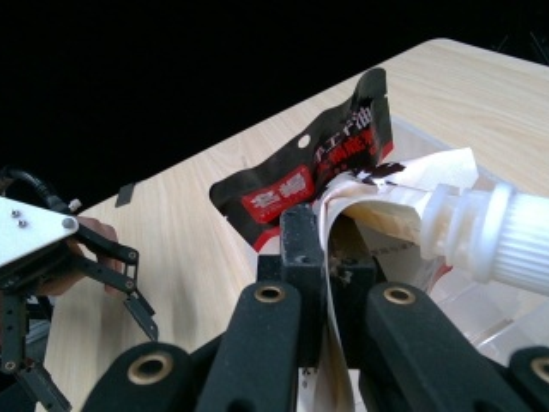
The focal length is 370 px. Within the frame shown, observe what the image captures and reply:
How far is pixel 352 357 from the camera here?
79 millimetres

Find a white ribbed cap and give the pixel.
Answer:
(544, 241)

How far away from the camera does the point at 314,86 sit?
991 mm

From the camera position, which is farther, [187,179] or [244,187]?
[187,179]

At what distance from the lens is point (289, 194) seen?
219 mm

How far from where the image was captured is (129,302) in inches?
10.57

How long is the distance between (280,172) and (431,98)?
1.065ft

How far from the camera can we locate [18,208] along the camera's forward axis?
0.728 feet

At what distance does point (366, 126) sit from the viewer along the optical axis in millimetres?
217

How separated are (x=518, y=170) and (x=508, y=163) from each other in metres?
0.012

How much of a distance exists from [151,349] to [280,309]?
0.022 meters

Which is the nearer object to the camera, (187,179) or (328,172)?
(328,172)

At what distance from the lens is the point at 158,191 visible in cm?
49.4

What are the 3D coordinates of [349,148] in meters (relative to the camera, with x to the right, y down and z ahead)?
(0.045, -0.034, 0.222)

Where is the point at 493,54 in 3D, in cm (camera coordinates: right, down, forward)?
(27.8, -19.3, 47.0)

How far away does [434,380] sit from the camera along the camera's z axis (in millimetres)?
50

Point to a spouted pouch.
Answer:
(357, 206)

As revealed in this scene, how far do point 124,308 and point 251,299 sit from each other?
330 millimetres

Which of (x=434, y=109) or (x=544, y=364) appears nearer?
(x=544, y=364)
